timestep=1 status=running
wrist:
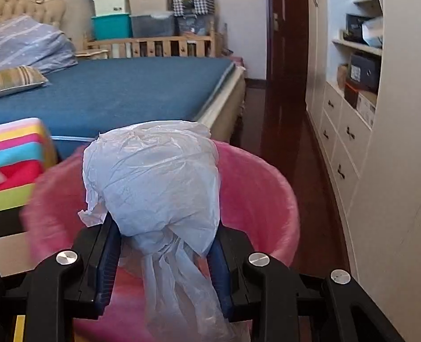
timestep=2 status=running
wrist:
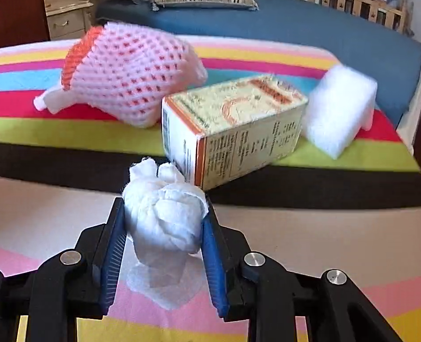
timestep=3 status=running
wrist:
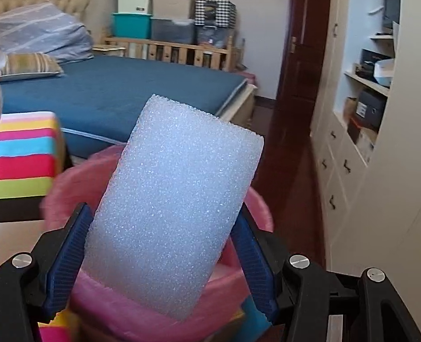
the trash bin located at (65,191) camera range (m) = 0.27
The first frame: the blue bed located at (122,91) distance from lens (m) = 1.13
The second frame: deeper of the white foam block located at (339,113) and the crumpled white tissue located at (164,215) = white foam block
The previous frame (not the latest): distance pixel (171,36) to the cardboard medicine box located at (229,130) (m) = 0.12
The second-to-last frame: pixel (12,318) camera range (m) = 0.06
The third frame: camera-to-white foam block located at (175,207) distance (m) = 0.10
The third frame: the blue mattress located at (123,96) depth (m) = 1.13
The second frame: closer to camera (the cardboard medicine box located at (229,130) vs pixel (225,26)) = cardboard medicine box located at (229,130)
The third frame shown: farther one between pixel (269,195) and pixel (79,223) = pixel (269,195)
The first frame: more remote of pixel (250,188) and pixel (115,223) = pixel (250,188)
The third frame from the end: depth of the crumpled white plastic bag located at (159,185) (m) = 0.09
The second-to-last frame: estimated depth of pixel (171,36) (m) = 0.22
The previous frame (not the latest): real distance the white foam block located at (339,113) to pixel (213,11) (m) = 1.24
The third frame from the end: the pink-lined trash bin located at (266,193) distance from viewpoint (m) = 0.27
